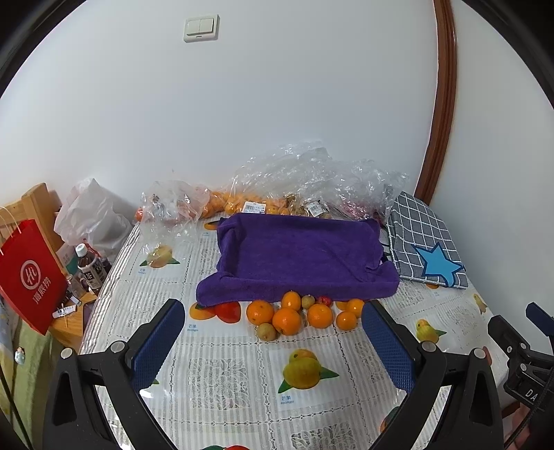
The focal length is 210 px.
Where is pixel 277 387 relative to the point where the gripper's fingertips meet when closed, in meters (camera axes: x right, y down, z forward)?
(0.006, 0.157, 0.098)

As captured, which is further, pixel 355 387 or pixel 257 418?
pixel 355 387

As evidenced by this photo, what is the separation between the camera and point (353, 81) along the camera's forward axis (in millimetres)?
462

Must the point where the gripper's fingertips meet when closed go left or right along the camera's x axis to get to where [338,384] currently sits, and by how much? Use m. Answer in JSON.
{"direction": "right", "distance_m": 0.089}

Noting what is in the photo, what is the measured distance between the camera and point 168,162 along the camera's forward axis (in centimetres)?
54.3

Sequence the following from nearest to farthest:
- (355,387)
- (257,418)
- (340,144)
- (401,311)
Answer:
(257,418) < (355,387) < (401,311) < (340,144)

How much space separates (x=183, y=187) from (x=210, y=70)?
1.080 feet

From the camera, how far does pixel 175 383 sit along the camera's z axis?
212 millimetres

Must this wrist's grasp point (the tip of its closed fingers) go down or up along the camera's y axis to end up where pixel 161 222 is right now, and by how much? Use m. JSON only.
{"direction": "up", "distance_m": 0.074}

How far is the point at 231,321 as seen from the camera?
30.7cm

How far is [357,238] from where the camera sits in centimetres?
49.4

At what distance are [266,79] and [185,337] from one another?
1.994 ft

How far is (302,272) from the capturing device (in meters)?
0.40

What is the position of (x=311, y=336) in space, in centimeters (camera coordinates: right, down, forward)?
(5.8, 14.8, 29.8)

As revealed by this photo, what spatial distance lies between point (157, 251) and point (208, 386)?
285 mm

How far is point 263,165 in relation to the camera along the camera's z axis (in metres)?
0.55

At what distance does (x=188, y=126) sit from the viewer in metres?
0.49

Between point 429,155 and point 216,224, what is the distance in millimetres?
778

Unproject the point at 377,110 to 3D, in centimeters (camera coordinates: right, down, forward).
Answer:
(32.6, -40.3, 51.9)

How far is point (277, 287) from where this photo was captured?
0.34 metres

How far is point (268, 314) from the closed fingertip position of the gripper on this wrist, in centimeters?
18.3

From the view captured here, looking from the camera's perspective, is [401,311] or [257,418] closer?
[257,418]

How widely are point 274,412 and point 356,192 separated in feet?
1.73

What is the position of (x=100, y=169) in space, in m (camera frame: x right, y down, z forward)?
(-0.567, -0.230, 0.501)

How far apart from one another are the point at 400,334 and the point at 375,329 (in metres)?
0.02

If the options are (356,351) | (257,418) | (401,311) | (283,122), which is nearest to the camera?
(257,418)
